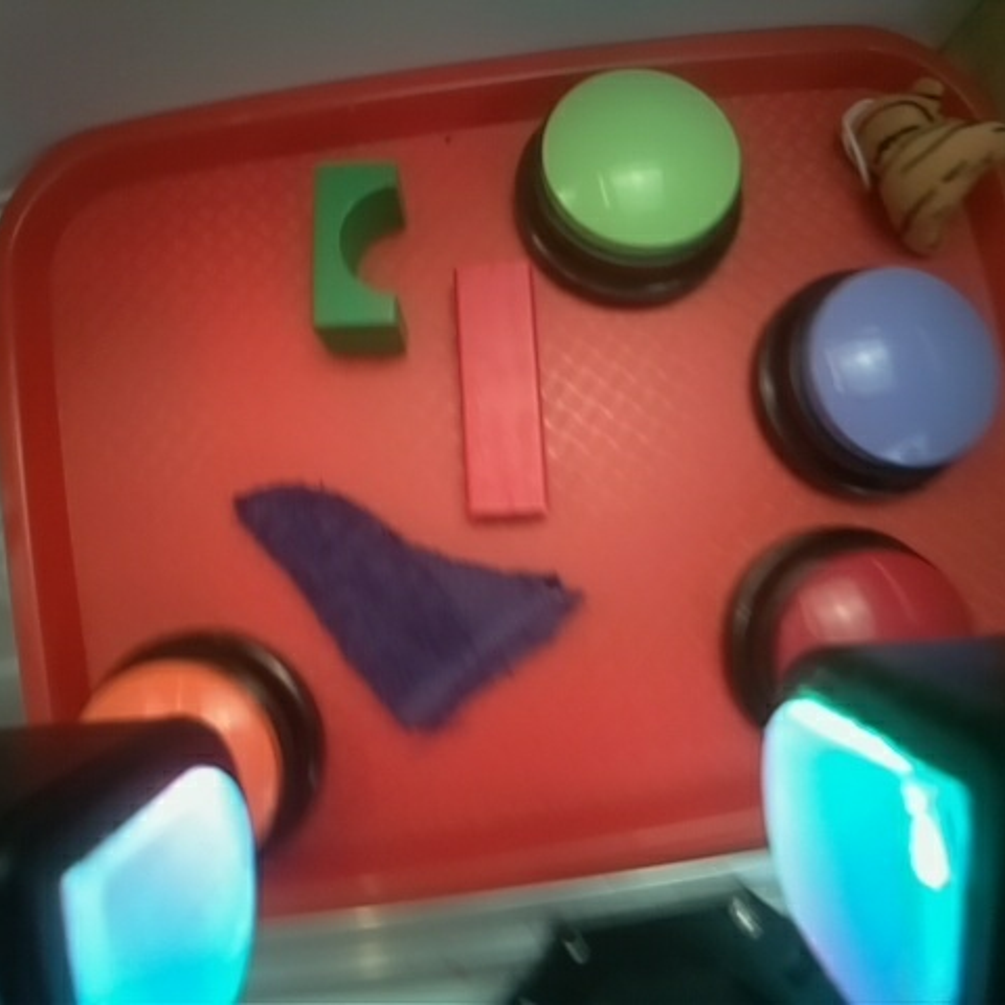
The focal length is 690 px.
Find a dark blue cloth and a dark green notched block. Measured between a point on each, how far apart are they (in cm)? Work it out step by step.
Dark blue cloth: pixel (403, 595), depth ≈ 24.4 cm
Dark green notched block: pixel (354, 262), depth ≈ 25.5 cm
Offset across the image ≈ 12.4 cm
Depth offset = 25.5 − 24.4 = 1.1 cm
Distance = √(offset across the image² + depth offset²) = √(12.4² + 1.1²) = 12.4 cm
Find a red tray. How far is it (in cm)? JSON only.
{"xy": [26, 417], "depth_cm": 24.7}
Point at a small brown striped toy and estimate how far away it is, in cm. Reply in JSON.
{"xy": [922, 153], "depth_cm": 23.9}
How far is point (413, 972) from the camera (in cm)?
24.0
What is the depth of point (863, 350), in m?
0.232
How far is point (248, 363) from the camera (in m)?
0.261
